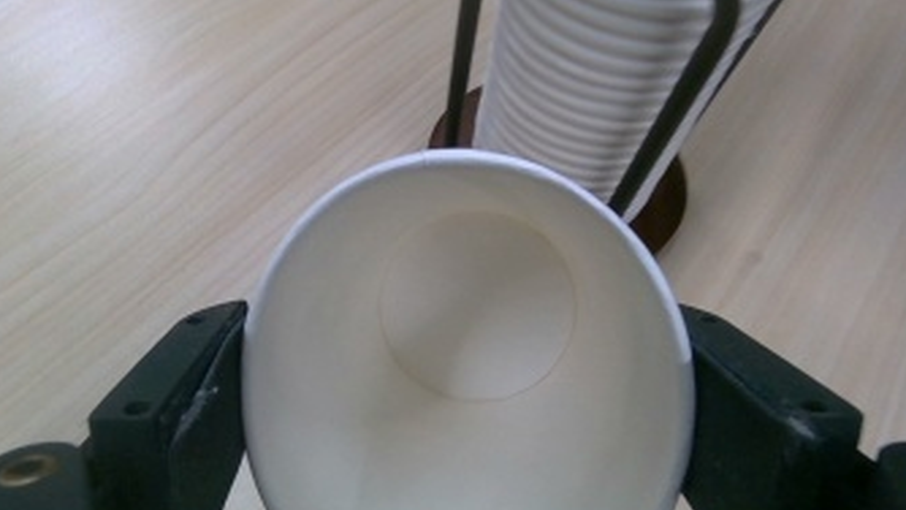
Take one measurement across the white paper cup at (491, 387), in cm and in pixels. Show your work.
True span ≈ 6.4 cm
Edge pixels: (245, 387), (690, 387)
Apparent span = 690 − 245 = 445 px
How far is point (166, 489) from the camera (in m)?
0.07
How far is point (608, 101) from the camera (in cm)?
16.6
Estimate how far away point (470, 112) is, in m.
0.25
